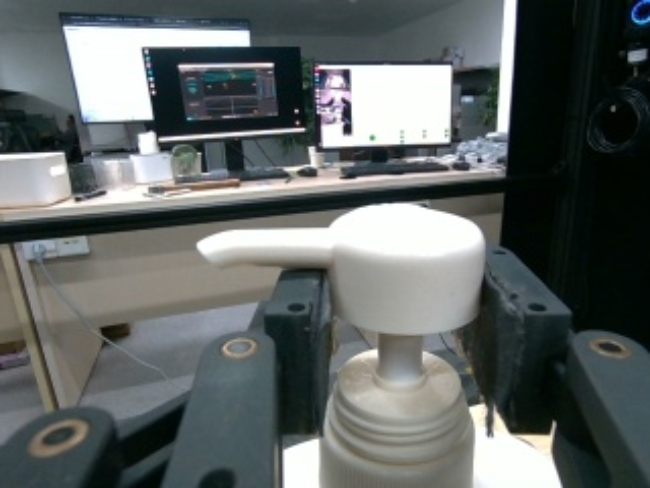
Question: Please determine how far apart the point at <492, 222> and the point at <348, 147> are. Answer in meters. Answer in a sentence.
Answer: The vector from the point at <492, 222> to the point at <348, 147> has a length of 0.68 meters.

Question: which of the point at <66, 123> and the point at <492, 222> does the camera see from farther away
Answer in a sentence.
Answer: Between the point at <66, 123> and the point at <492, 222>, the more distant from the lens is the point at <66, 123>.

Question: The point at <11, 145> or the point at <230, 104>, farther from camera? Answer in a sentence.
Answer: Of the two, the point at <11, 145> and the point at <230, 104>, the farther is the point at <11, 145>.

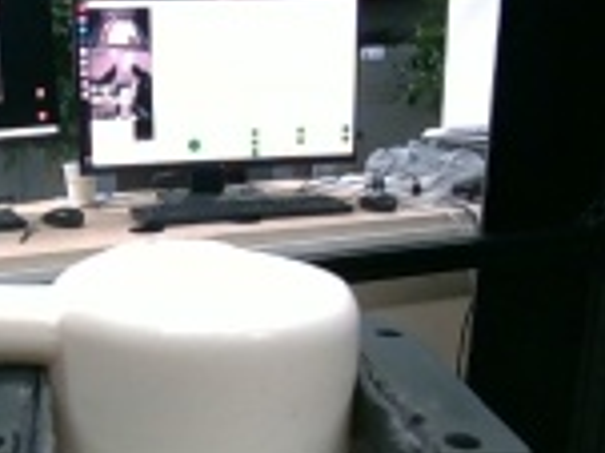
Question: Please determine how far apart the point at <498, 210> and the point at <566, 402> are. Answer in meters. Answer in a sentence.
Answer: The vector from the point at <498, 210> to the point at <566, 402> has a length of 0.34 meters.

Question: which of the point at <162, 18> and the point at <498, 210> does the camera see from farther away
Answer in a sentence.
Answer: Between the point at <162, 18> and the point at <498, 210>, the more distant from the lens is the point at <162, 18>.

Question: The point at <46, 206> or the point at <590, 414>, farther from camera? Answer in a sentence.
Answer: Of the two, the point at <46, 206> and the point at <590, 414>, the farther is the point at <46, 206>.

